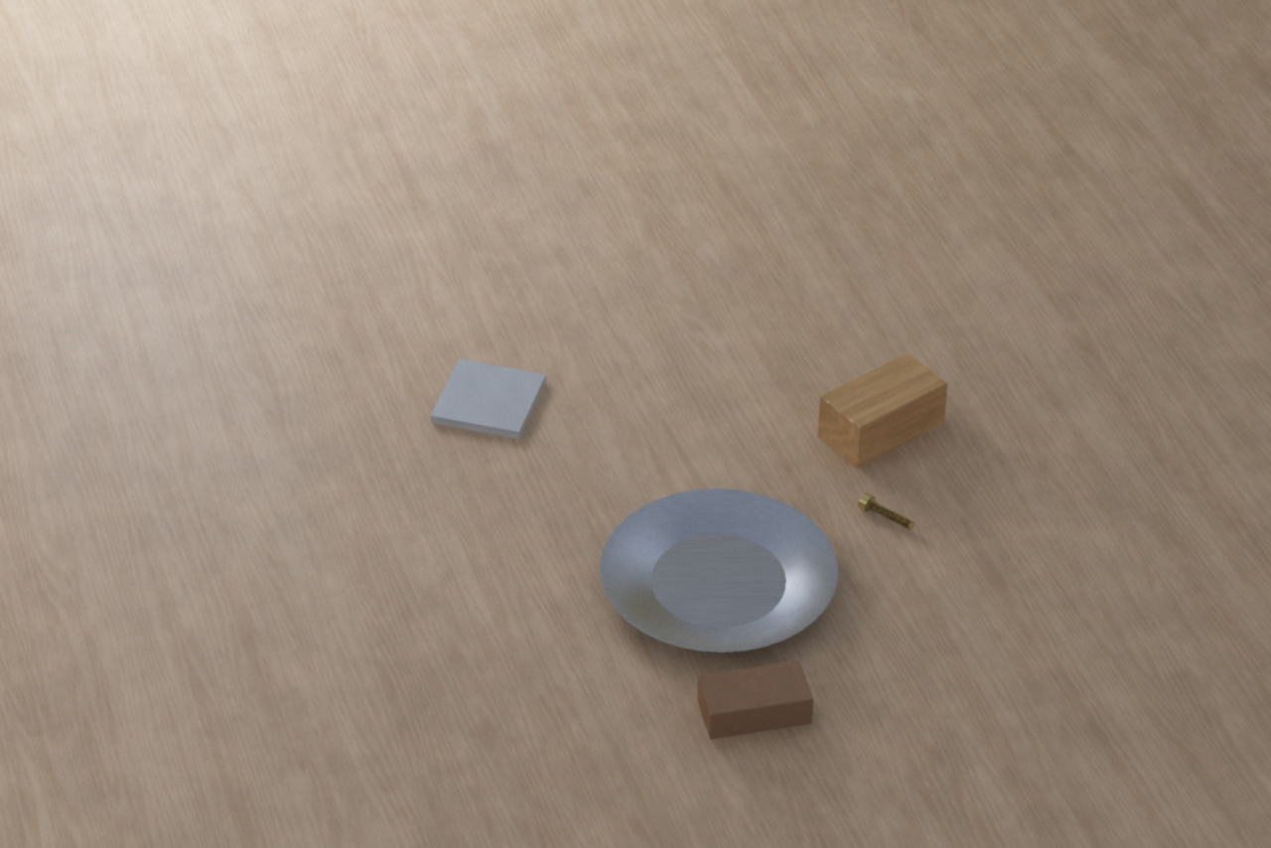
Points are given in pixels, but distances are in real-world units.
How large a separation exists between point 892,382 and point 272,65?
81.0 cm

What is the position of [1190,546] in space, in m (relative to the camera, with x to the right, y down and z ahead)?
(0.464, 0.103, 2.635)

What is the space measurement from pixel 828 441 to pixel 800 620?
0.23 meters

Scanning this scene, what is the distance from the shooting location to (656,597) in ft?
8.47

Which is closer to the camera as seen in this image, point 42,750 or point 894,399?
point 42,750

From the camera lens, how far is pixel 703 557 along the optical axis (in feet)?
8.59

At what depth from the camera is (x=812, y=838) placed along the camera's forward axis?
2387 millimetres

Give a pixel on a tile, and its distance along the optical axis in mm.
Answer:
(489, 399), 2764 mm

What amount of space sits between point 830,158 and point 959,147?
5.04 inches

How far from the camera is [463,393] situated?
9.090 feet

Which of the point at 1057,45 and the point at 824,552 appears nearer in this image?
the point at 824,552

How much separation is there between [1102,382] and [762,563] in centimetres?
39.1

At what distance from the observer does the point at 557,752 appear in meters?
2.46

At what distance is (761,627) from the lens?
254.7 centimetres

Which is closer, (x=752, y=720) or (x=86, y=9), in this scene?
(x=752, y=720)

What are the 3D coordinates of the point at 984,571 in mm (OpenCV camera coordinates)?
(289, 122, 2611)

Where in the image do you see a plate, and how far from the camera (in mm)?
(719, 570), 2606 mm

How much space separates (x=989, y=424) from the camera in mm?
2753

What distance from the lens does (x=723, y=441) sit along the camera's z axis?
273.6cm
